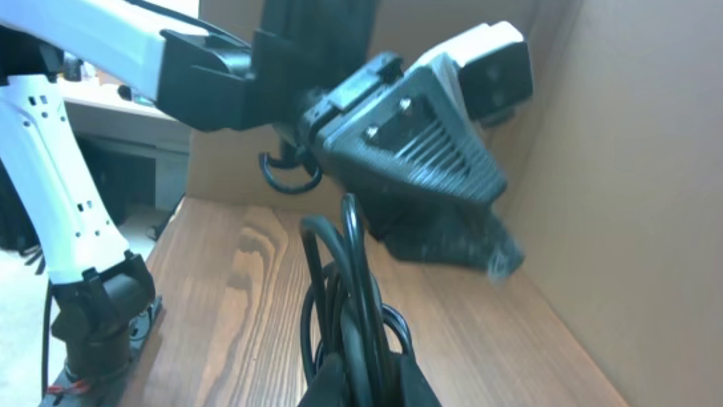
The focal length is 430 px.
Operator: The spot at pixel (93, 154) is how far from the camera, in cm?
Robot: 222.6 cm
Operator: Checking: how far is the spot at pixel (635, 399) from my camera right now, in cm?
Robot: 66.9 cm
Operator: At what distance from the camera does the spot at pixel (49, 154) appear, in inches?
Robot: 16.1 in
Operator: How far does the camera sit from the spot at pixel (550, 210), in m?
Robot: 0.934 m
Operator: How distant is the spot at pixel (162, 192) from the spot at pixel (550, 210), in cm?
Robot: 204.1 cm
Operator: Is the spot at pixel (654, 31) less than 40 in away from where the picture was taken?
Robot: Yes
